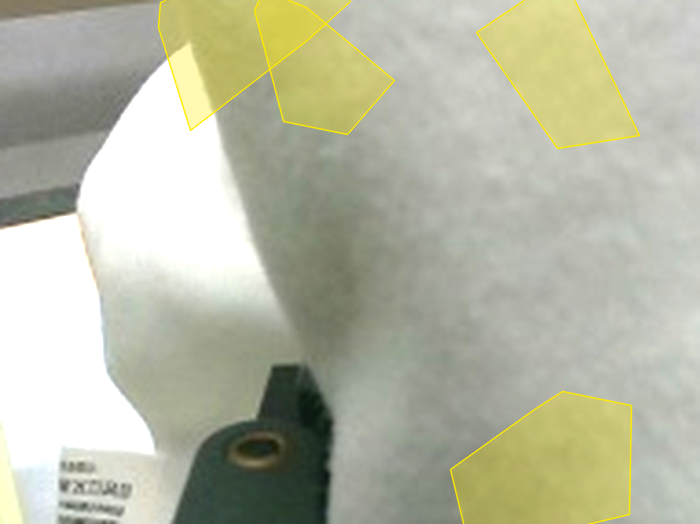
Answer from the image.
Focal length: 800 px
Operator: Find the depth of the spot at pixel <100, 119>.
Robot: Around 1943 millimeters.
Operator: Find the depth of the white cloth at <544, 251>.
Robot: Around 52 millimeters.
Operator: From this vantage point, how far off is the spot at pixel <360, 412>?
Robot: Around 63 millimeters.
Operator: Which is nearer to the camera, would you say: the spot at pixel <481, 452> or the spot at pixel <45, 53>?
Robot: The spot at pixel <481, 452>.
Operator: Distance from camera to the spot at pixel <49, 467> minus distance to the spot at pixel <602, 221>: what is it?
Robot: Around 259 millimeters.
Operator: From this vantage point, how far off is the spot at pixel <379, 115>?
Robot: Around 53 millimeters.
